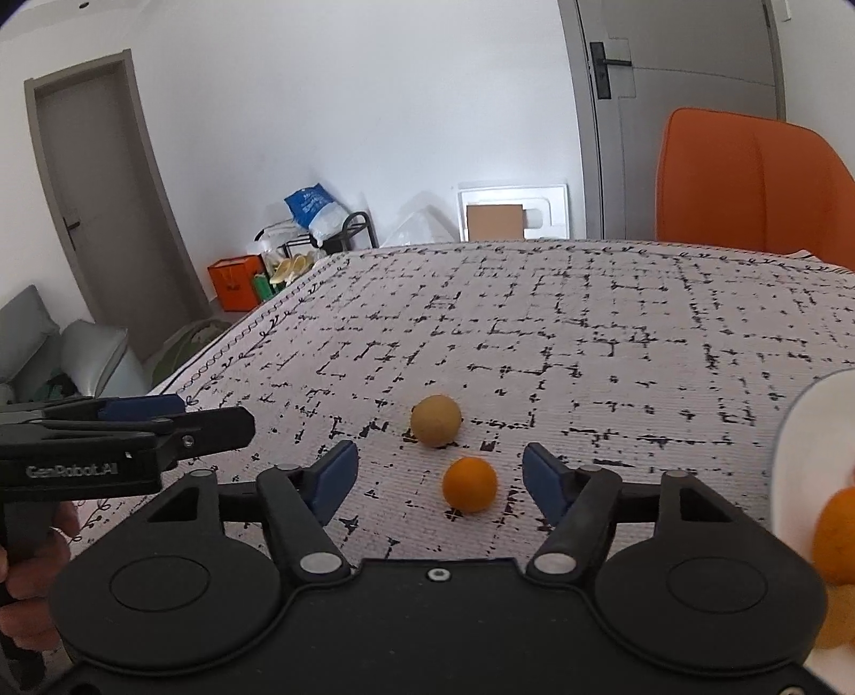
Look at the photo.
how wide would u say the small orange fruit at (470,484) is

0.9 inches

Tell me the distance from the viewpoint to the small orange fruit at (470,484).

6.5 inches

